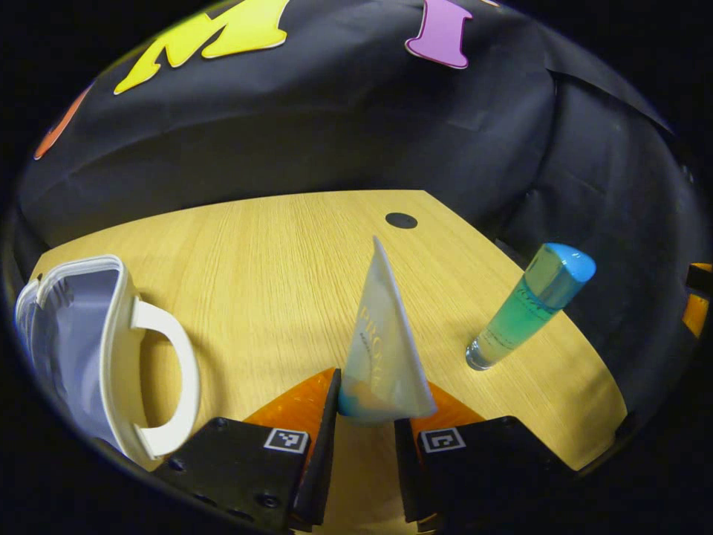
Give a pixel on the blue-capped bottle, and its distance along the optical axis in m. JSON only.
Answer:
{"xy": [527, 307], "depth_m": 0.122}

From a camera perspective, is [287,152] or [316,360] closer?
[316,360]

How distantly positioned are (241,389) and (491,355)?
0.702ft

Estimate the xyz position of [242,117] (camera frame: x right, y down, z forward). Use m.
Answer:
(-0.193, -0.279, 0.278)

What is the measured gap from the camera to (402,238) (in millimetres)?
349

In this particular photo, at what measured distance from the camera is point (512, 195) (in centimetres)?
57.0

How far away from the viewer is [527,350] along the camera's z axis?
0.204m

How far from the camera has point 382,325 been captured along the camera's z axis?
9.2cm

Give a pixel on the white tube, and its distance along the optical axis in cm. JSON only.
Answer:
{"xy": [382, 350], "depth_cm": 9.0}

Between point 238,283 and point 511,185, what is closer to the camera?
point 238,283

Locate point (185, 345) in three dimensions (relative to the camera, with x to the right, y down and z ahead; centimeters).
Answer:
(-13.0, 6.5, 13.3)

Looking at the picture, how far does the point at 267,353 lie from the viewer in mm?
184

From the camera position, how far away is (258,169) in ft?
1.213

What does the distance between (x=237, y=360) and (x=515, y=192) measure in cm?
78.2

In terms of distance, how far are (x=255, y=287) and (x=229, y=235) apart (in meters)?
0.132

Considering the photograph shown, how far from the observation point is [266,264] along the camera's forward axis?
0.893 feet

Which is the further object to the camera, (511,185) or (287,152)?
(511,185)

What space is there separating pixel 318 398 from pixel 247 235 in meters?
0.285

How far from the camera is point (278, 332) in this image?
0.203 metres
